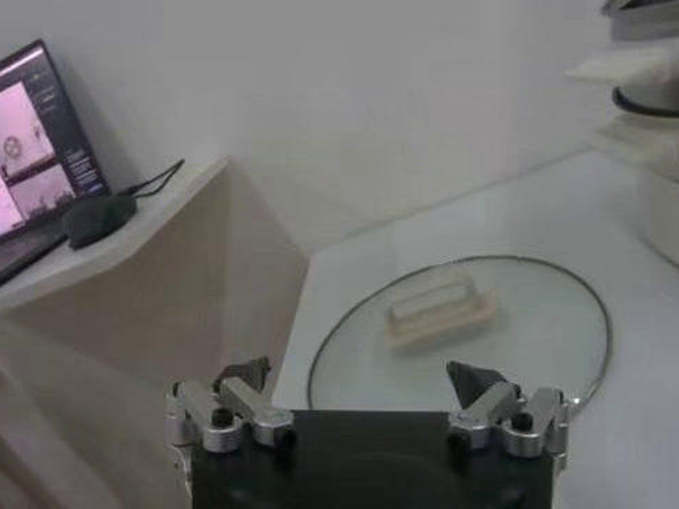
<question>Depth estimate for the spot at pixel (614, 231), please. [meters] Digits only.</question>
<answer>0.473</answer>
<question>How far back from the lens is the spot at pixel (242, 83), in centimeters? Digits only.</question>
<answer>66.5</answer>
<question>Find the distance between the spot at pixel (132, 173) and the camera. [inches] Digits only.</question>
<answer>29.2</answer>
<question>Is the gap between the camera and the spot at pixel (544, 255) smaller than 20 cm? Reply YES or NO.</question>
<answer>NO</answer>
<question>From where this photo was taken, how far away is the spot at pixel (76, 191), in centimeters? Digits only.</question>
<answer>69.2</answer>
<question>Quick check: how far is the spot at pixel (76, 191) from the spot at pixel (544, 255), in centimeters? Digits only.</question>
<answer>66.2</answer>
